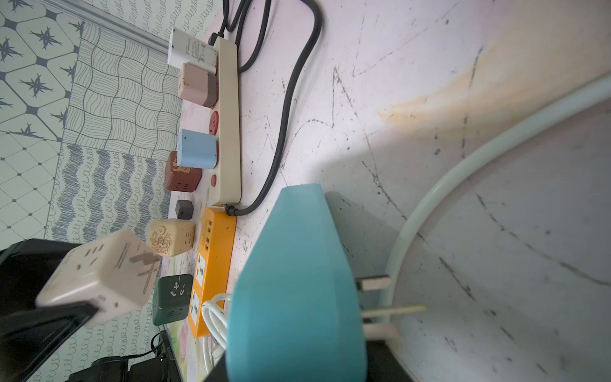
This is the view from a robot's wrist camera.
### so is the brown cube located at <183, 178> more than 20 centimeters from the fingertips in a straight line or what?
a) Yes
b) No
a

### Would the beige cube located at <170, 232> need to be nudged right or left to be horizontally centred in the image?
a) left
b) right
b

